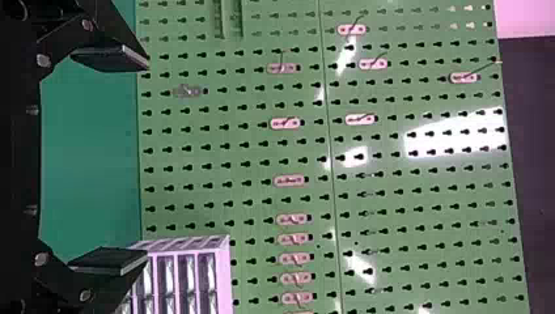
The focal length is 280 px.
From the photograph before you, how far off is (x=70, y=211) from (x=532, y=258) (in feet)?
5.03

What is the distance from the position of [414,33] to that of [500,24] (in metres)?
0.49

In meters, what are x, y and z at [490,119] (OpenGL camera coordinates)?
(0.584, 0.107, -0.765)

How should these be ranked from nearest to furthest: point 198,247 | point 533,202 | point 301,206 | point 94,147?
point 94,147 → point 198,247 → point 301,206 → point 533,202

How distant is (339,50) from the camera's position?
763 millimetres

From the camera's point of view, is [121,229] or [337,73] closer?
[121,229]

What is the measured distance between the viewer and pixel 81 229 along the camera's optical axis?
1.592ft

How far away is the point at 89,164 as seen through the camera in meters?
0.52

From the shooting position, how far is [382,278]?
0.72 meters

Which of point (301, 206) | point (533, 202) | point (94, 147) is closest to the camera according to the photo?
point (94, 147)

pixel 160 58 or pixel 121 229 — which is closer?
pixel 121 229

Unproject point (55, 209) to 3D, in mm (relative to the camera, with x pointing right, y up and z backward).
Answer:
(-338, -78, -427)

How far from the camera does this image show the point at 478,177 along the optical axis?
0.75 meters

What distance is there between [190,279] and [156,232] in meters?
0.21

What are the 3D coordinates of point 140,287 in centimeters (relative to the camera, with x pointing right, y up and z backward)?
(-26.7, -25.2, -55.0)

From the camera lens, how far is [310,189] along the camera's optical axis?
28.91 inches

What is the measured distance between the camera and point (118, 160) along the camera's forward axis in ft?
2.03

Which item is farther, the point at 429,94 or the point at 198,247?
the point at 429,94

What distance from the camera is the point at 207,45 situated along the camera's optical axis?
29.52 inches

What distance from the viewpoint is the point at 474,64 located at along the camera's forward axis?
2.541 ft

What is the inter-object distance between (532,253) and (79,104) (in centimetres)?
157.1

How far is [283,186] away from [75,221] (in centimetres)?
44.3

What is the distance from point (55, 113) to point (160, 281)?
356mm
